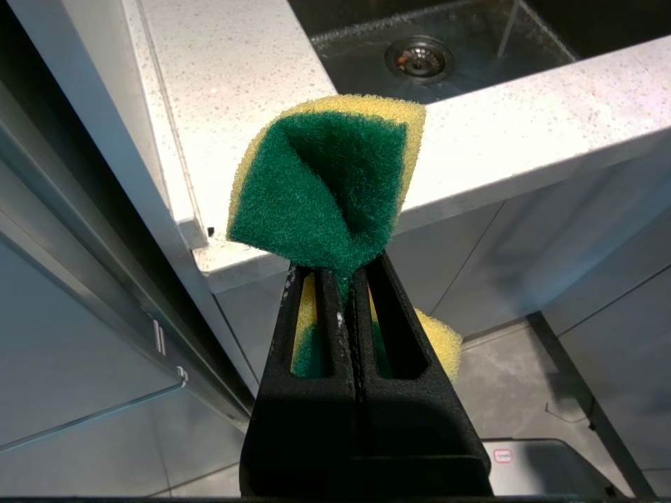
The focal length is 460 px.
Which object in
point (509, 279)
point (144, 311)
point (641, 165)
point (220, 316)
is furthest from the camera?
point (509, 279)

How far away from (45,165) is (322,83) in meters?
0.285

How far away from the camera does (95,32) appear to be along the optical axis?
214 millimetres

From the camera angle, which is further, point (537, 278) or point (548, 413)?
point (548, 413)

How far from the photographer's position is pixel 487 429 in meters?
1.033

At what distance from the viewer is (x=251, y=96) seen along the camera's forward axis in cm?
41.8

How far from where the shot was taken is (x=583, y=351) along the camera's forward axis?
1068 mm

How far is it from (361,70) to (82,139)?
0.628m

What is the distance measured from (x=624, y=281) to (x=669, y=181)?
31.6cm

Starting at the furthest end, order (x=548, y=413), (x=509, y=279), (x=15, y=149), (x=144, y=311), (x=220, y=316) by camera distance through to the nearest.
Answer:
(x=548, y=413) → (x=509, y=279) → (x=220, y=316) → (x=144, y=311) → (x=15, y=149)

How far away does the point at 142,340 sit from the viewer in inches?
13.15

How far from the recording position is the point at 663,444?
94.2 centimetres

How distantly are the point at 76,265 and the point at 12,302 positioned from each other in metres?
0.039

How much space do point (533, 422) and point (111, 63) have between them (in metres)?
1.100

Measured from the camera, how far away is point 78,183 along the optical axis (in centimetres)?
24.1

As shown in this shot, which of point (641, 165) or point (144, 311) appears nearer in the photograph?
point (144, 311)

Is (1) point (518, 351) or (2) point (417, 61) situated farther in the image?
(1) point (518, 351)

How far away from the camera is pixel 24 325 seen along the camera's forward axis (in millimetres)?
259

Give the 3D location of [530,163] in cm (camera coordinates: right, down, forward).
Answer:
(16.7, -7.6, 40.4)

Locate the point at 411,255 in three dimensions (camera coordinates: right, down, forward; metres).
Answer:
(0.082, 0.004, 0.512)

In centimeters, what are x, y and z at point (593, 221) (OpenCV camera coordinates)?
(35.8, -4.1, 66.0)

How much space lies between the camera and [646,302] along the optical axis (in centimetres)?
86.5

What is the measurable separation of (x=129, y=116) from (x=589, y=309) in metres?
1.021
